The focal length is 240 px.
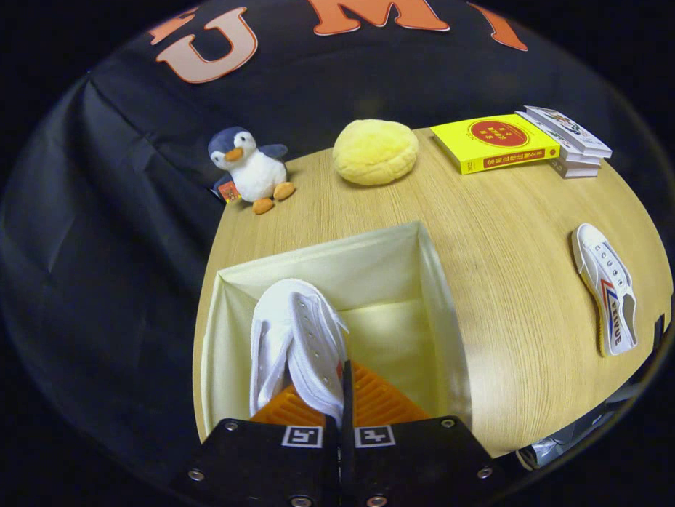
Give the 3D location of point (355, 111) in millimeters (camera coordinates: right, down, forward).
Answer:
(51, -464, 565)

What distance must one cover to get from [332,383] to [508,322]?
0.27 m

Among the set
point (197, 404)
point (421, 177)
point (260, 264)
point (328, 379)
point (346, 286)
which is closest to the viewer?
point (328, 379)

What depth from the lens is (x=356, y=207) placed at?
0.44 metres

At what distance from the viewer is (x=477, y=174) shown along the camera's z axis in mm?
392

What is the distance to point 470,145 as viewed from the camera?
0.39 metres

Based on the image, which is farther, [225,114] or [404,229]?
[225,114]

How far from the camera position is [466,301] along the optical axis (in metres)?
0.28

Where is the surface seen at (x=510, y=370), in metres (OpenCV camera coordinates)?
(0.220, 0.165, 0.206)

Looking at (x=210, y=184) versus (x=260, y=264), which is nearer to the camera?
(x=260, y=264)

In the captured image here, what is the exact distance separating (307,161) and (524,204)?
519mm

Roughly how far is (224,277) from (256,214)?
0.35m

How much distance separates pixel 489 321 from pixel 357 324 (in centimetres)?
17.8

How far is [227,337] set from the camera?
0.20 meters

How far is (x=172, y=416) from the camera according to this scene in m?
0.42

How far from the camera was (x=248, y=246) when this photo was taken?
48.2 centimetres

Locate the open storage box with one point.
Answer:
(443, 315)

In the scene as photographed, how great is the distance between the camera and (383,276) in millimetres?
232
